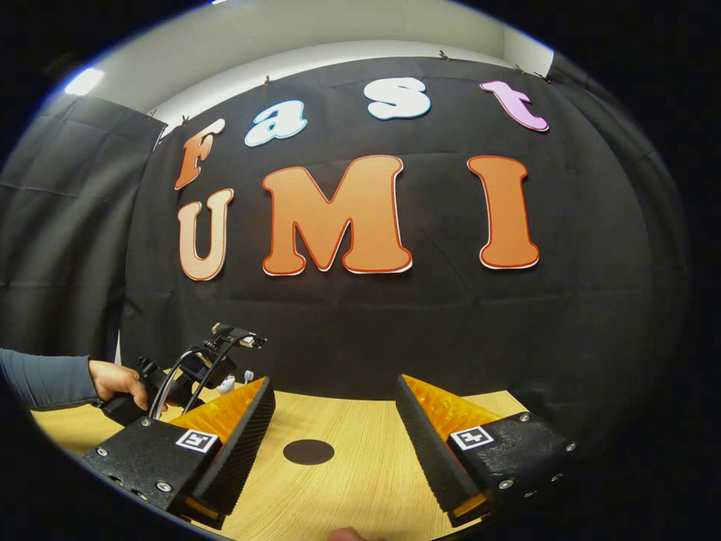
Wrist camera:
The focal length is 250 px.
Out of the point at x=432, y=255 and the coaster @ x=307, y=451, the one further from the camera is the point at x=432, y=255.
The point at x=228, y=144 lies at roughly 25.1 inches from the camera.
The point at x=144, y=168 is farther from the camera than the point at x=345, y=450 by 13.9 inches.
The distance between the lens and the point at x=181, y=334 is 26.3 inches.
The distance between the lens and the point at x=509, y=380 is 17.7 inches.
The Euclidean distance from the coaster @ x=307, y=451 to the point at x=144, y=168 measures 52.4 inches.
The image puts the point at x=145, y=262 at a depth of 26.0 inches.
